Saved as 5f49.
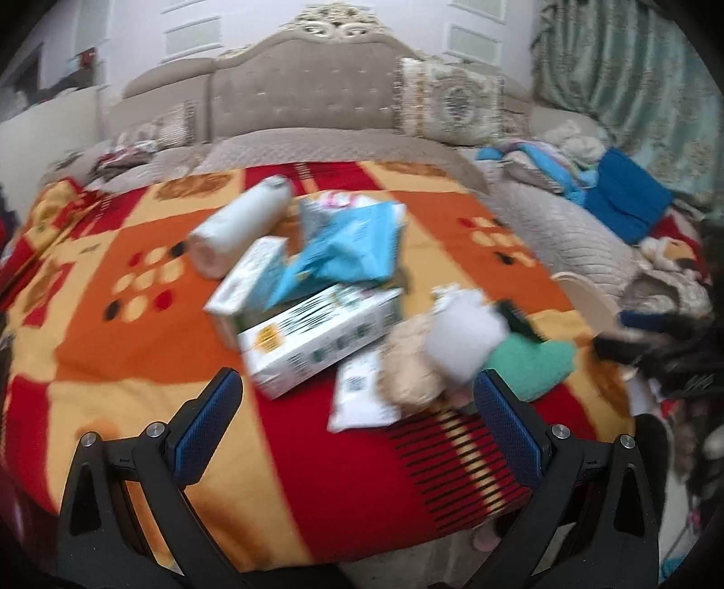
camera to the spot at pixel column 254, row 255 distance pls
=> 24.6 centimetres.
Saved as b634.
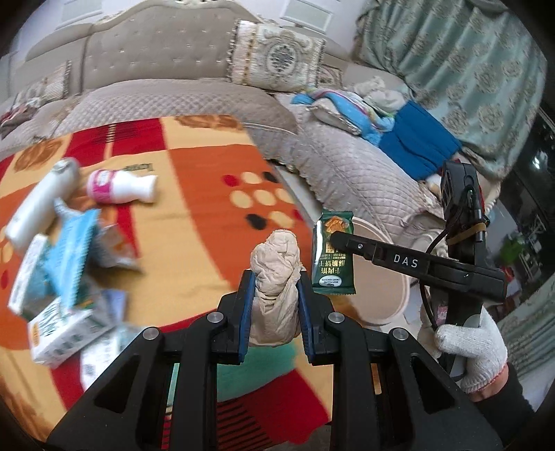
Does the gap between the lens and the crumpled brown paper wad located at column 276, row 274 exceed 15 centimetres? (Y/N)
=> N.
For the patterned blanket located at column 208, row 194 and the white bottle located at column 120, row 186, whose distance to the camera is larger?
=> The patterned blanket.
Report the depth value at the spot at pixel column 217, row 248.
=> 26.9 centimetres.
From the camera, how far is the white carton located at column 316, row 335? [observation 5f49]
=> 18.5 centimetres.
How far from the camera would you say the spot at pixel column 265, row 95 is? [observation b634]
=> 114.2 centimetres.
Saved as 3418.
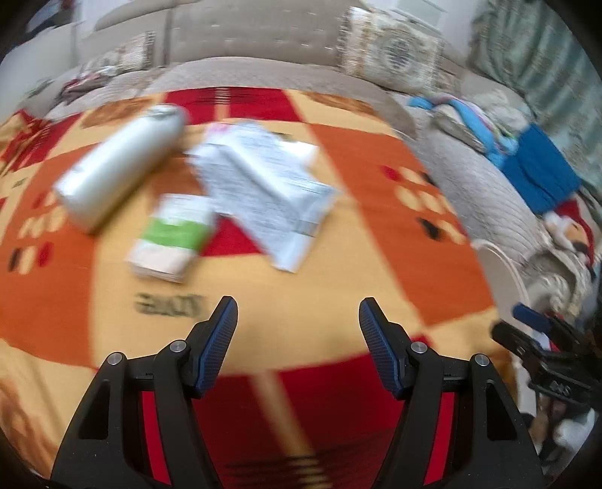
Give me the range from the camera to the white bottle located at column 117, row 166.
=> 16.0 centimetres.
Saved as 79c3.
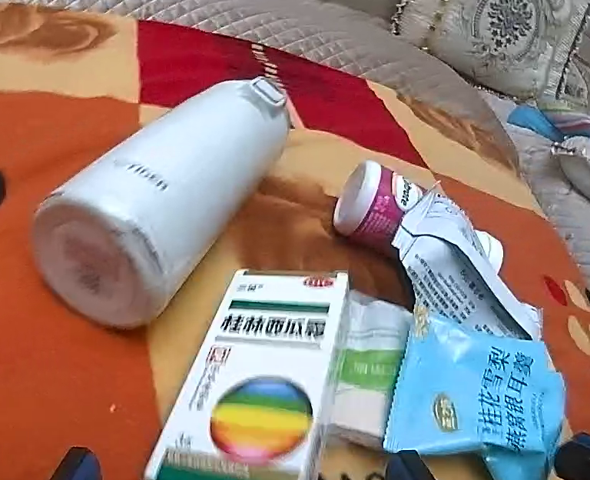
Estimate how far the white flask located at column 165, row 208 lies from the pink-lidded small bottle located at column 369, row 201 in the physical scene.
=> 13.6 centimetres.
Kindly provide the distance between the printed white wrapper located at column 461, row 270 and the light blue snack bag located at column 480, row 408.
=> 7.4 centimetres.
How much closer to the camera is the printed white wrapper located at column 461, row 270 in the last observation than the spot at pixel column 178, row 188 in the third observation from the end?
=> 7.6 centimetres.
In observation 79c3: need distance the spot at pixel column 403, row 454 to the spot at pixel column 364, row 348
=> 10.8 centimetres.
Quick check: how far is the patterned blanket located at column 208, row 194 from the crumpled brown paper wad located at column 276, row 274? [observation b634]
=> 24.6 centimetres.
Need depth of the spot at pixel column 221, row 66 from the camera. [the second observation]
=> 115.8 centimetres.
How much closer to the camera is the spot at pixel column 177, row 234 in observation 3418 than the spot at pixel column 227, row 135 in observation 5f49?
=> 119.0 centimetres.
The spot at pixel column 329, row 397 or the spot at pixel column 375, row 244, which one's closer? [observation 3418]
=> The spot at pixel column 329, row 397.
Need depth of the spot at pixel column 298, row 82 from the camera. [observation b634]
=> 132.3 centimetres.
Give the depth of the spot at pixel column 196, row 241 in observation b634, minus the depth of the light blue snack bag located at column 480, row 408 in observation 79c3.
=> 6.6 centimetres.
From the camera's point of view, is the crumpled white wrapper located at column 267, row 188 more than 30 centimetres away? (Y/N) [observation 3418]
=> N.
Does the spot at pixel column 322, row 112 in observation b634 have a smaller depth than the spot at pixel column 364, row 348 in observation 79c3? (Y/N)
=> N.
